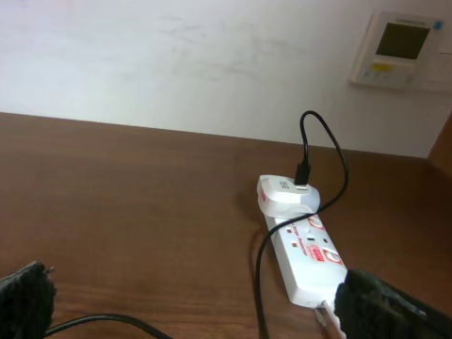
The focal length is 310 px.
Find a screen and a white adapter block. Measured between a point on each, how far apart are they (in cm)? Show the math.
Screen: at (403, 49), depth ≈ 54.6 cm
White adapter block: at (285, 194), depth ≈ 35.7 cm
Difference across the image ≈ 36.3 cm
Depth difference = 54.6 - 35.7 = 18.9 cm
Distance = sqrt(difference across the image^2 + depth difference^2) = sqrt(36.3^2 + 18.9^2) = 40.9 cm
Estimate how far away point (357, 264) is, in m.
0.352
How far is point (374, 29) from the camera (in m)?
0.528
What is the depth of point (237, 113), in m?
0.609
